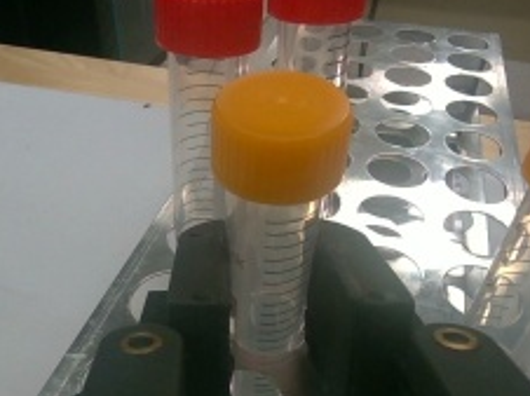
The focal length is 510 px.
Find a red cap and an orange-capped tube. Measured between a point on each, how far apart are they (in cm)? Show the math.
Red cap: pixel (209, 17), depth ≈ 9.2 cm
Orange-capped tube: pixel (282, 118), depth ≈ 6.4 cm
Difference in the image plane ≈ 2.9 cm
Depth difference = 9.2 - 6.4 = 2.8 cm
Straight-line distance = √(difference in the image plane² + depth difference²) = √(2.9² + 2.8²) = 4.0 cm
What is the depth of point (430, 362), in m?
0.067
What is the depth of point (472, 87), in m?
0.202
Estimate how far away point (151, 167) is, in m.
0.289
